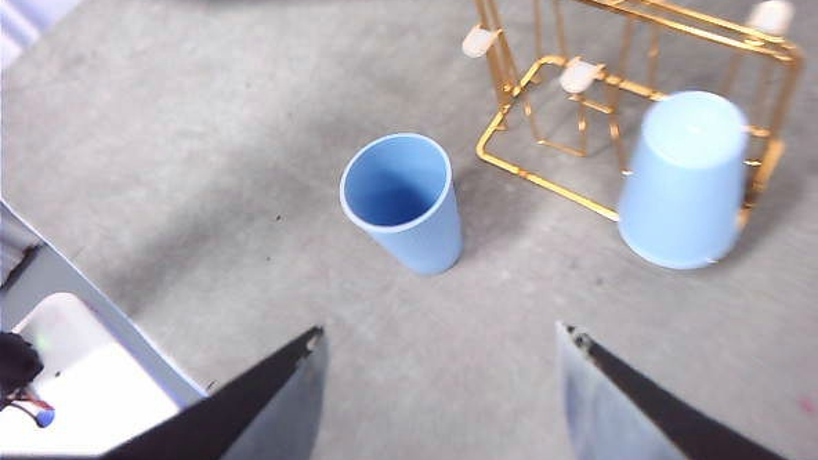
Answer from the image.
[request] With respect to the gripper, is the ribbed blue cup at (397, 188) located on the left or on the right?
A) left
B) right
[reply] A
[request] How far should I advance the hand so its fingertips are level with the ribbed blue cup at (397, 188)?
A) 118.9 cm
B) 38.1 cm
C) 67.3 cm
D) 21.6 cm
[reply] B
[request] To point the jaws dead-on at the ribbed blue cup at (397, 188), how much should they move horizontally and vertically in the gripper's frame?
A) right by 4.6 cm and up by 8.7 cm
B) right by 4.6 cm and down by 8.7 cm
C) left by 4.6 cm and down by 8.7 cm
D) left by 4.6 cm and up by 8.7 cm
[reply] C
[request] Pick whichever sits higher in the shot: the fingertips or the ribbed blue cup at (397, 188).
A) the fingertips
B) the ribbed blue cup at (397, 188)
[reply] B
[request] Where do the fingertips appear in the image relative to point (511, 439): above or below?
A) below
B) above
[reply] B
